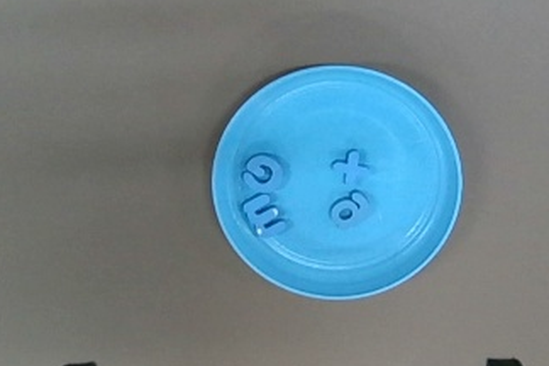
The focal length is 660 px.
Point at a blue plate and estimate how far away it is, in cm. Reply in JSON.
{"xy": [334, 180], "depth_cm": 53.9}
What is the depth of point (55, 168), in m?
0.543
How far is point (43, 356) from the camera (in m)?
0.593
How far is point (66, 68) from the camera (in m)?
0.519
